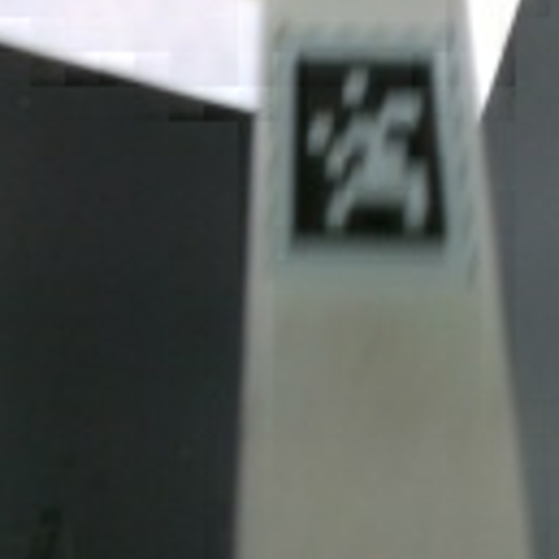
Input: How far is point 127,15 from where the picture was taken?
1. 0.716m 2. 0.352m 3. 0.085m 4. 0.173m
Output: 4.
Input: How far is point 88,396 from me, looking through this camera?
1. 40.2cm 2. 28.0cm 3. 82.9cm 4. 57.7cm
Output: 2.
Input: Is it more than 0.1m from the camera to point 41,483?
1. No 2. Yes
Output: 2.
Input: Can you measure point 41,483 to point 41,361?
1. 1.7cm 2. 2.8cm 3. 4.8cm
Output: 3.
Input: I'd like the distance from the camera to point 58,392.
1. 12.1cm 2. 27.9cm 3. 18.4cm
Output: 2.
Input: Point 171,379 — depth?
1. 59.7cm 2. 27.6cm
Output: 2.
